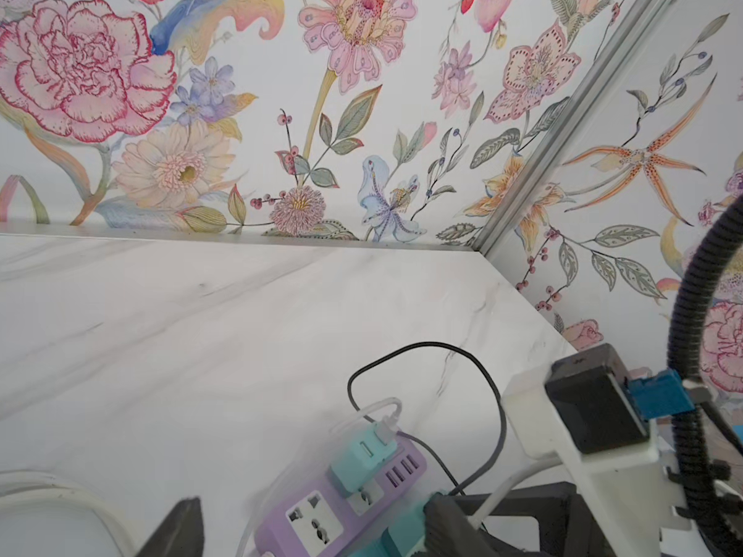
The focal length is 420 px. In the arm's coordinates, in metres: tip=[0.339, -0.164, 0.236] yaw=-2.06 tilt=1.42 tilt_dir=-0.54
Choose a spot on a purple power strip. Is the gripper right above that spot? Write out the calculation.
Purple power strip: pixel (316, 519)
Spot straight below the gripper: below the picture
Gap right in the picture ≈ 0.071 m
Gap up in the picture ≈ 0.100 m
Picture right, in the arm's axes = (cos(yaw), sin(yaw)) = (cos(-2.06), sin(-2.06)) = (-0.470, -0.883)
Picture up, in the arm's axes = (-sin(yaw), cos(yaw)) = (0.883, -0.470)
Move = gap right * picture right + gap up * picture up = 0.071 * (-0.470, -0.883) + 0.100 * (0.883, -0.470) = (0.055, -0.110) m
Target = tip + move = (0.339, -0.164) + (0.055, -0.110) = (0.394, -0.274) m
Distance to move = sqrt(0.055^2 + (-0.110)^2) = 0.123 m
Lined up (within 0.02 m)? 0.123 >= 0.02, so no
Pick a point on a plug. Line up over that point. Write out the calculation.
Plug: pixel (369, 449)
Spot straight below the gripper: below the picture
Gap right in the picture ≈ 0.096 m
Gap up in the picture ≈ 0.133 m
Picture right, in the arm's axes = (cos(yaw), sin(yaw)) = (cos(-2.06), sin(-2.06)) = (-0.470, -0.883)
Picture up, in the arm's axes = (-sin(yaw), cos(yaw)) = (0.883, -0.470)
Move = gap right * picture right + gap up * picture up = 0.096 * (-0.470, -0.883) + 0.133 * (0.883, -0.470) = (0.072, -0.147) m
Target = tip + move = (0.339, -0.164) + (0.072, -0.147) = (0.411, -0.311) m
Distance to move = sqrt(0.072^2 + (-0.147)^2) = 0.164 m
Lined up before moving (within 0.02 m)? 0.164 >= 0.02, so no
